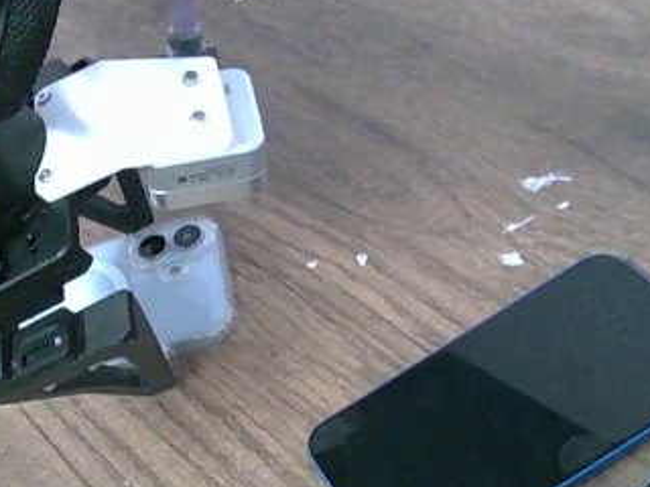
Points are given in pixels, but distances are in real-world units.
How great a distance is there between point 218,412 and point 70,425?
0.225ft

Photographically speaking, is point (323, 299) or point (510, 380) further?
point (323, 299)

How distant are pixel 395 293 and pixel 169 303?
0.329 ft

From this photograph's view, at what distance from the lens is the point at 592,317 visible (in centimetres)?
32.0

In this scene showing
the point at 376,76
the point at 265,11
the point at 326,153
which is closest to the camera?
the point at 326,153

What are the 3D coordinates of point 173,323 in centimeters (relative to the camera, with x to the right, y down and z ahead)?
(-6.8, 3.6, 35.0)

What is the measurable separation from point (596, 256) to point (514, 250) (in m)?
0.034

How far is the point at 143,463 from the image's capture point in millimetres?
317

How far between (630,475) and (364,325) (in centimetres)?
11.6

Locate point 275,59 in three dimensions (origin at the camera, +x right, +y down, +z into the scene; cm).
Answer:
(-3.0, -10.5, 47.2)

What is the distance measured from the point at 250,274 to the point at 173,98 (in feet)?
0.411

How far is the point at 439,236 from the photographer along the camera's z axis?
369mm

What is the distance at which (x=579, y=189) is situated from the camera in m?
0.373

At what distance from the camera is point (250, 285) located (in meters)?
0.369

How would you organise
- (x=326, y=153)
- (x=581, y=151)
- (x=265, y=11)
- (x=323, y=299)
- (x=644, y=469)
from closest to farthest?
(x=644, y=469), (x=323, y=299), (x=581, y=151), (x=326, y=153), (x=265, y=11)

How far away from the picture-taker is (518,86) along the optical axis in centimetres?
42.2

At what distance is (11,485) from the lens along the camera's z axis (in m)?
0.319

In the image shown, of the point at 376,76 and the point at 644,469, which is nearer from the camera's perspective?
the point at 644,469

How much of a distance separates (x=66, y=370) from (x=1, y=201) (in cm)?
6.2

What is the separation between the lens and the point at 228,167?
0.893ft

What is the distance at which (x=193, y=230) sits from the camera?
0.376m

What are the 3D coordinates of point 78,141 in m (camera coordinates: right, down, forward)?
(-0.083, -0.035, 0.263)

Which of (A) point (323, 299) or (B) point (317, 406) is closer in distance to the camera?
(B) point (317, 406)
